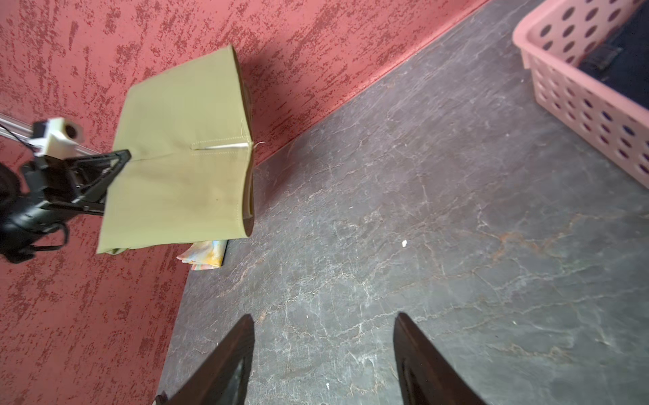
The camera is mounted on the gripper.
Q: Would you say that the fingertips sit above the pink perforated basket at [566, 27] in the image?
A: No
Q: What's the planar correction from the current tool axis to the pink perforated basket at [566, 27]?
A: Right 19.7 centimeters, up 12.1 centimeters
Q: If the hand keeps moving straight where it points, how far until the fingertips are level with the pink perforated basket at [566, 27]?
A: 16.0 centimeters
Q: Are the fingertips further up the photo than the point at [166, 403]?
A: Yes
